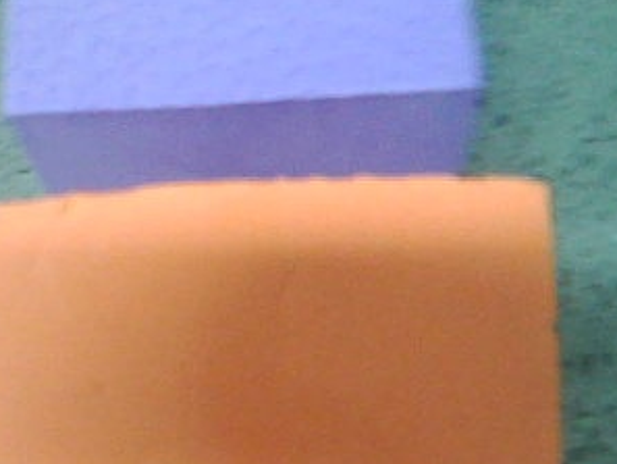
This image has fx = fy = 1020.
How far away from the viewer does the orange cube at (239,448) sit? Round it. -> 8 centimetres
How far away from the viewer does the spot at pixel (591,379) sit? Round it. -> 17 centimetres
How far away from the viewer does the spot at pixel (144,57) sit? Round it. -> 13 centimetres
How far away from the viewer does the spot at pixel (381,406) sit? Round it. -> 8 centimetres
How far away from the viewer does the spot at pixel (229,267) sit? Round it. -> 8 centimetres
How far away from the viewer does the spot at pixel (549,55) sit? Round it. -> 20 centimetres
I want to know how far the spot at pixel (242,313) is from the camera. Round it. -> 8 centimetres
